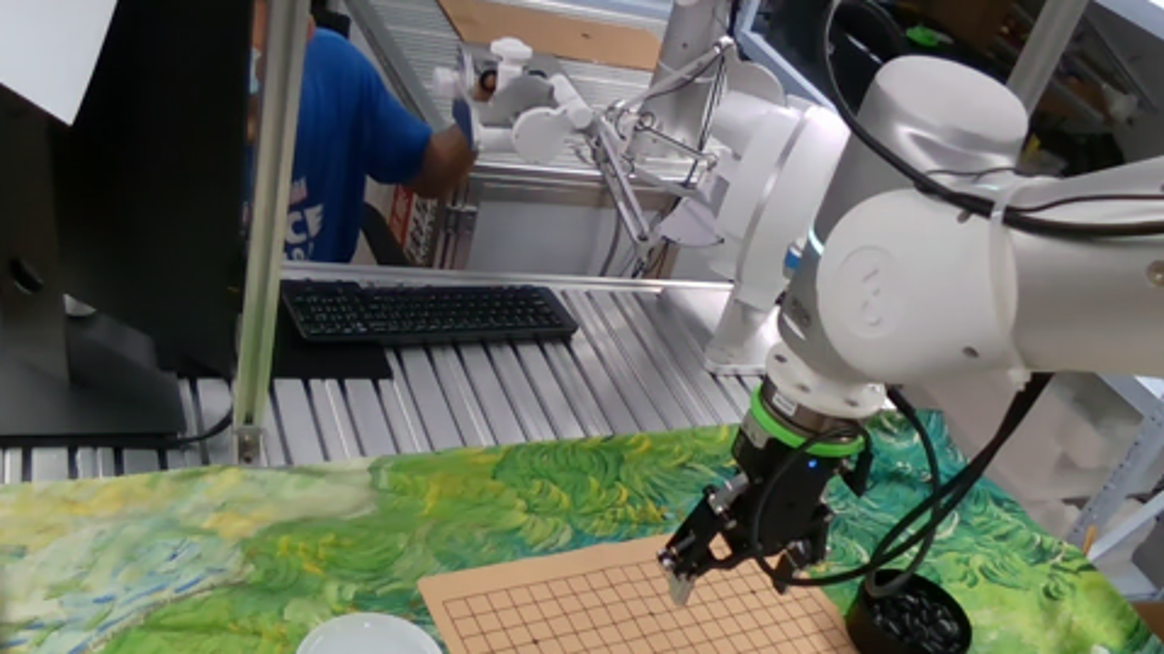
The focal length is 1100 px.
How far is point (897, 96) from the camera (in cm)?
65.0
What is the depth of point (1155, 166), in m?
0.462
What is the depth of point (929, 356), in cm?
53.8
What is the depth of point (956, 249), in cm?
51.4
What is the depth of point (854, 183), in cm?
68.7
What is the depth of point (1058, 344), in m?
0.490
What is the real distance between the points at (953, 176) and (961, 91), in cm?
5.8
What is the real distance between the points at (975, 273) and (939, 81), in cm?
17.8
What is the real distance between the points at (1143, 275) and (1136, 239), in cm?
1.5
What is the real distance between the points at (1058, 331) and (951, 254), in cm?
6.2
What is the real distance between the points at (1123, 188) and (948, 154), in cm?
16.5
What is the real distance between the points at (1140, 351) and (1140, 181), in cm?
7.1
